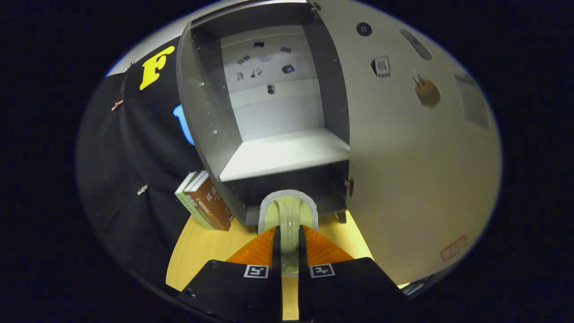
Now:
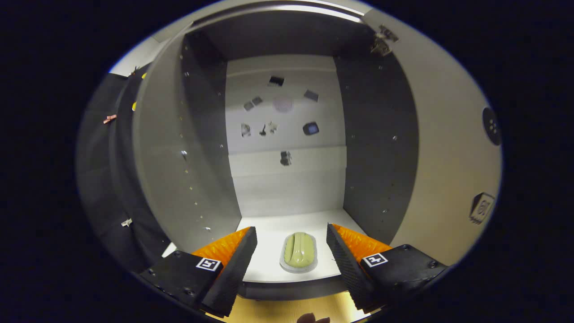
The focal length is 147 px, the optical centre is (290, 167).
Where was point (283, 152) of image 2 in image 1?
[269, 85]
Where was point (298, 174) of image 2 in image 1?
[282, 99]
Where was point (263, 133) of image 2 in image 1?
[252, 75]
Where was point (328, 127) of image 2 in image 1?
[301, 67]
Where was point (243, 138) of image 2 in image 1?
[239, 81]
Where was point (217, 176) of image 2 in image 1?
[223, 104]
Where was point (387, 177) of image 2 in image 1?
[338, 87]
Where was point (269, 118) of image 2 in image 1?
[256, 66]
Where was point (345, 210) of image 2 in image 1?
[326, 128]
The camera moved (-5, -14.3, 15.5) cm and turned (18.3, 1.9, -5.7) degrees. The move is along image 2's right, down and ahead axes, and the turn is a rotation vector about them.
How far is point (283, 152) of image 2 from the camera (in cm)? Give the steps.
In image 1: (269, 85)
Lens distortion: too large to triangulate
Estimated depth: about 40.2 cm
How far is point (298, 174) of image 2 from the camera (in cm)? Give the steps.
In image 1: (282, 99)
Lens distortion: too large to triangulate
Estimated depth: about 41.8 cm
